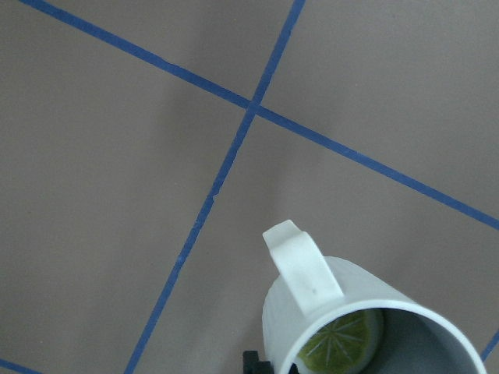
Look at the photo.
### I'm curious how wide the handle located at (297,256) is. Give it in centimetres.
1.9 centimetres

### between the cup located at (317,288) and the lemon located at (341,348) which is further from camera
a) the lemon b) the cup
a)

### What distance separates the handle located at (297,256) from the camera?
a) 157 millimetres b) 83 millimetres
a)

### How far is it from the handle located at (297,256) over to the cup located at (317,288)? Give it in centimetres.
1.6 centimetres

